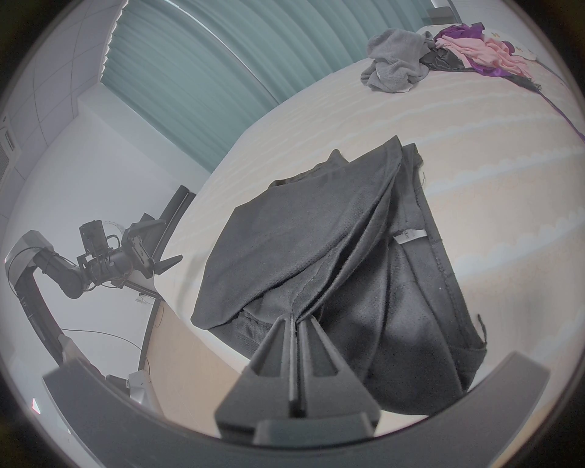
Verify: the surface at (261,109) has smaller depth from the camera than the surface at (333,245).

no

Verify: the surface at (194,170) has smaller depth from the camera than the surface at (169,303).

no

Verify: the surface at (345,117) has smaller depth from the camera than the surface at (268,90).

yes

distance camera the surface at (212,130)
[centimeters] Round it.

approximately 164 cm

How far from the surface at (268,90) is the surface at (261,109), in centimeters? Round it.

approximately 22 cm

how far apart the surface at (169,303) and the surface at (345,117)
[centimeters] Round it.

approximately 63 cm

